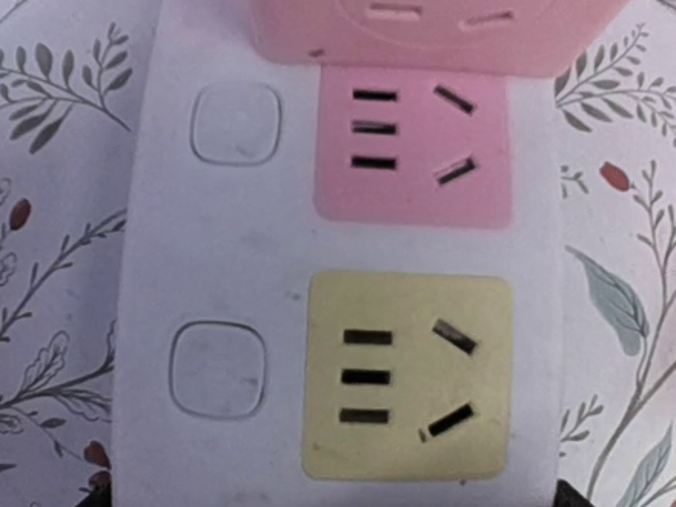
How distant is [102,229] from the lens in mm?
113

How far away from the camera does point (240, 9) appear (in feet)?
0.29

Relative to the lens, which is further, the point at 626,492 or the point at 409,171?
the point at 626,492

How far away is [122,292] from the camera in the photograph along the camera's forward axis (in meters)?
0.08

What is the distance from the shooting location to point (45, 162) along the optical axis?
11.5 cm

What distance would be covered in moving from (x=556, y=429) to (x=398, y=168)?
52 mm

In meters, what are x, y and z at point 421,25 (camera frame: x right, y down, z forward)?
(0.013, -0.035, 0.074)

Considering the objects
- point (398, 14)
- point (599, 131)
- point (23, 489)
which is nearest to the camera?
point (398, 14)

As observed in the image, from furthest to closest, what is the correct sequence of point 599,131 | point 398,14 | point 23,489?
point 599,131 → point 23,489 → point 398,14

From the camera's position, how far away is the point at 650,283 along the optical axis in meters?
0.12

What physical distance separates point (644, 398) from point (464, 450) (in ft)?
0.21

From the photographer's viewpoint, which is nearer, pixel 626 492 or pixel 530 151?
pixel 530 151

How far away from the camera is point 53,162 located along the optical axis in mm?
115

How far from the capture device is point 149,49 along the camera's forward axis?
12.0 centimetres

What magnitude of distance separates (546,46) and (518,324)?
0.05 m

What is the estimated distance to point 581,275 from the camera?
0.12m

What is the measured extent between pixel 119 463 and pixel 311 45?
0.249 feet

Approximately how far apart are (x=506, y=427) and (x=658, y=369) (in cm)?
6.3

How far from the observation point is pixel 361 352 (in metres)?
0.08

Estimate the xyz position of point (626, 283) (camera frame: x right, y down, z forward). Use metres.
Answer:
(0.071, 0.007, 0.116)

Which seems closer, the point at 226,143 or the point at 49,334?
the point at 226,143

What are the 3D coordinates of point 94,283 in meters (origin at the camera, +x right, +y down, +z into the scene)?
(-0.056, 0.007, 0.111)

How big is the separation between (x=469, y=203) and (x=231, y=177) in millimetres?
40
